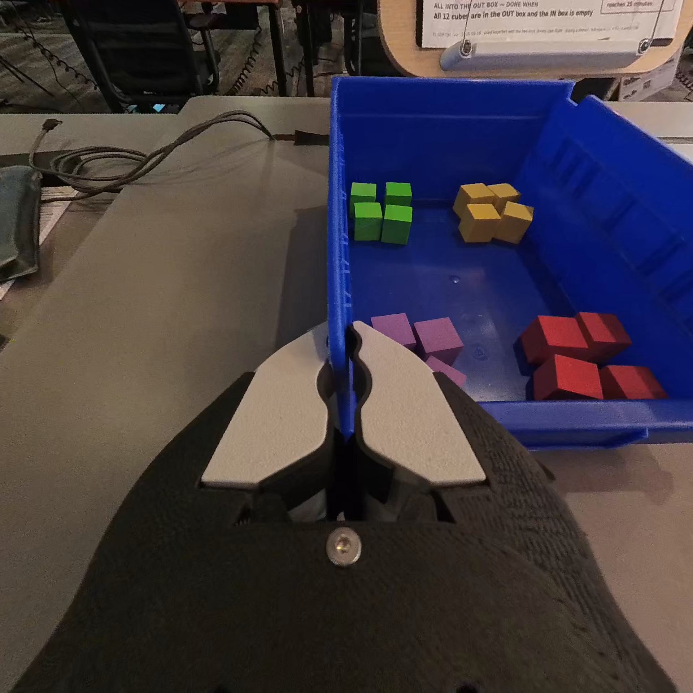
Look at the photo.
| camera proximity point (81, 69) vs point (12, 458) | point (12, 458) |
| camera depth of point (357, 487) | 154 mm |
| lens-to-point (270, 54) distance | 2885 mm |
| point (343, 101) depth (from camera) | 256 mm |
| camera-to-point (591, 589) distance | 47 mm |
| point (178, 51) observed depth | 1381 mm |
